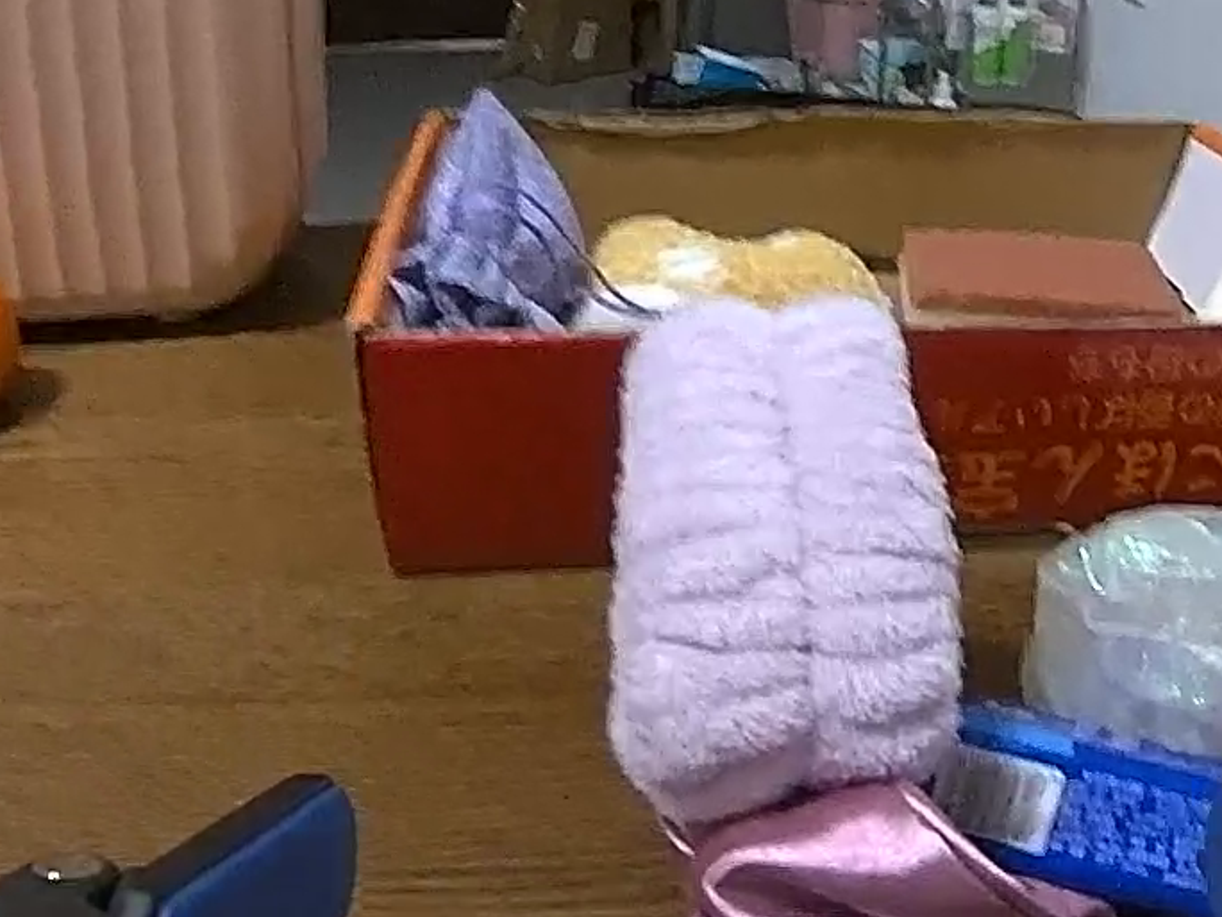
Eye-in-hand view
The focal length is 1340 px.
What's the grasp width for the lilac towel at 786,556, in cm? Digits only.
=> 5.4
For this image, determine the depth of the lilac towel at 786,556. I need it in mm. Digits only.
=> 205
